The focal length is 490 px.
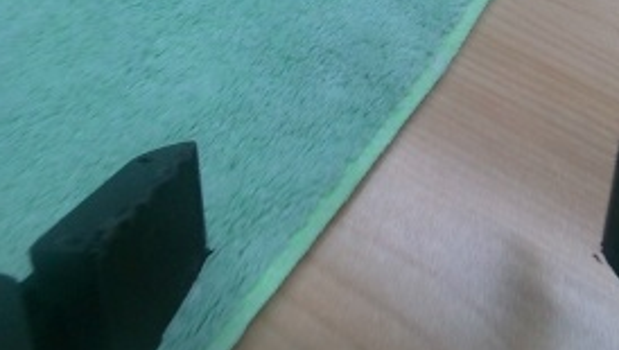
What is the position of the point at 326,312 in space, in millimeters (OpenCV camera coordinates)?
(5, 35, 128)

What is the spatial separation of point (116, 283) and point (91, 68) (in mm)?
116

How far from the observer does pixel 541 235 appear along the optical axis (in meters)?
0.13

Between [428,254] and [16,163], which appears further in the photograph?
[16,163]

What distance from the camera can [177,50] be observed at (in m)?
0.16

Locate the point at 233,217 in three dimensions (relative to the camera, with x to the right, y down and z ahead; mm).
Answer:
(-20, 12, 139)

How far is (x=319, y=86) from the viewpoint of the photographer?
0.495 feet

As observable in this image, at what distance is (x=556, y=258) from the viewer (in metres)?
0.12

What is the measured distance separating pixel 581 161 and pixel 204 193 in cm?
10.7

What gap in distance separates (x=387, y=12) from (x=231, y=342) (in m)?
0.11

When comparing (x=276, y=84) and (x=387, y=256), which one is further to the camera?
(x=276, y=84)

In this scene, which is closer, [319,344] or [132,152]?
[319,344]

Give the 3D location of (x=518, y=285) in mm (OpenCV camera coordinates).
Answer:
(54, 29, 123)

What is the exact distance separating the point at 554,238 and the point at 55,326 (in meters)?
0.11

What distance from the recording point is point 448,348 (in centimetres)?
12.1

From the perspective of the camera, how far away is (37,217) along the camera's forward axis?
0.15 meters

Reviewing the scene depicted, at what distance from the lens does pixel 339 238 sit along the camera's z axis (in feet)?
0.44

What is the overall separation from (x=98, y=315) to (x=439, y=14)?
5.22 inches

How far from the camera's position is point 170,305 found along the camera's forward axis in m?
0.08

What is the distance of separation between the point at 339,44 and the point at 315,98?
21mm

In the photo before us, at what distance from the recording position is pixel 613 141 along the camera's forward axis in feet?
0.43
